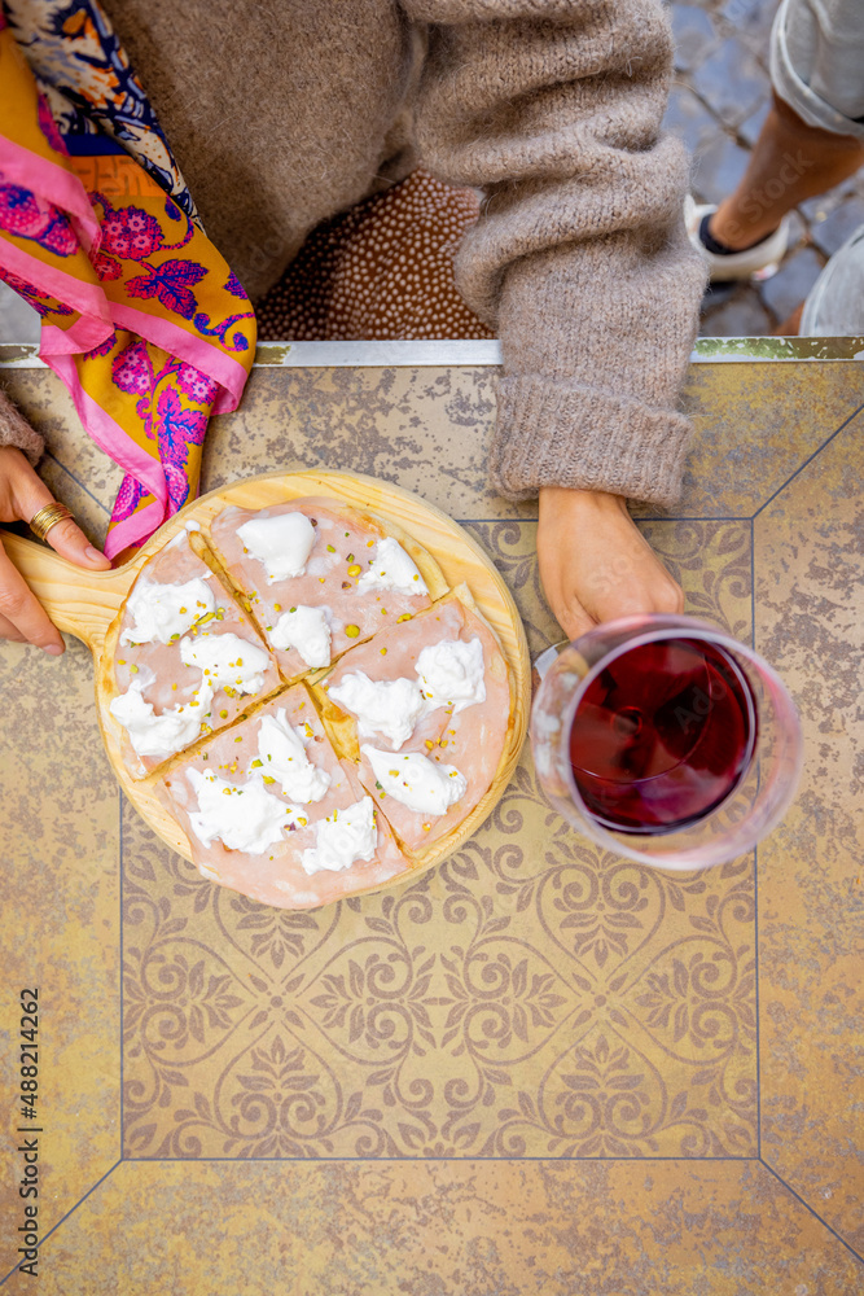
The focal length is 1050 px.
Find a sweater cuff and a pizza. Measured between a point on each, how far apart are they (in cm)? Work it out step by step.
Sweater cuff: pixel (583, 442), depth: about 57.3 cm
Pizza: pixel (306, 699), depth: about 61.6 cm
Difference across the image: about 21.2 cm
Depth difference = 61.6 - 57.3 = 4.3 cm
Straight-line distance = sqrt(difference across the image^2 + depth difference^2) = sqrt(21.2^2 + 4.3^2) = 21.6 cm
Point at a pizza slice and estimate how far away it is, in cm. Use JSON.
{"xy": [281, 810], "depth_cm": 59.6}
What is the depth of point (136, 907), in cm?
64.3
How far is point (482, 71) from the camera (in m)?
0.526
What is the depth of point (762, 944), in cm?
63.1
